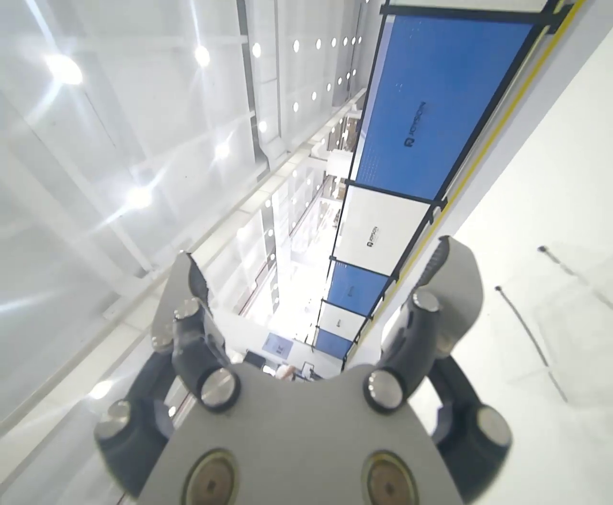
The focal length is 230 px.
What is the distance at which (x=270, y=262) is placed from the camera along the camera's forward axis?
8984 mm

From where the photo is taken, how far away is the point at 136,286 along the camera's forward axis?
5334 mm

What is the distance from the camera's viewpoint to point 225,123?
5852mm

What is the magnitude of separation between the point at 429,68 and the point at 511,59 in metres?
0.546

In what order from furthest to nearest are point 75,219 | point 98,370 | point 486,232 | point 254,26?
point 254,26 → point 98,370 → point 75,219 → point 486,232

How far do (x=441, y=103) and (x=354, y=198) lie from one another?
1194 mm

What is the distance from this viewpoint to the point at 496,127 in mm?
1804

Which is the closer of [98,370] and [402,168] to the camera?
[402,168]

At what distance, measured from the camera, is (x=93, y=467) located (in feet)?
16.107

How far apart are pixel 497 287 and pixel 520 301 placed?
1.78 inches

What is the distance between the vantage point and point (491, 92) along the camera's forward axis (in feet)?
5.732

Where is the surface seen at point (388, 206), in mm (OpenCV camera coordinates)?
(949, -417, 2628)

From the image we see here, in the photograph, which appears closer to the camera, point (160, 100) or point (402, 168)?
point (402, 168)

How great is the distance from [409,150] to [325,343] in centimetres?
449.0

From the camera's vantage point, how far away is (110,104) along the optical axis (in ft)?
12.312

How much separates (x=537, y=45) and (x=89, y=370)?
321.55 inches

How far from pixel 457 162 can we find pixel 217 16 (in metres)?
6.075

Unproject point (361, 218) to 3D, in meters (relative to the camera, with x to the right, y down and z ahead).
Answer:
(0.669, -0.294, 2.841)

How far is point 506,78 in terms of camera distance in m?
1.675

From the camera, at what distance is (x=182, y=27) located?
13.897ft

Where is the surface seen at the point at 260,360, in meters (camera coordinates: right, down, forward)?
(-1.217, 2.916, 5.215)

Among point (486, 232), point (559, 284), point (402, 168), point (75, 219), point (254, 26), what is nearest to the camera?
point (559, 284)

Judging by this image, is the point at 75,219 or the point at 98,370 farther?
the point at 98,370
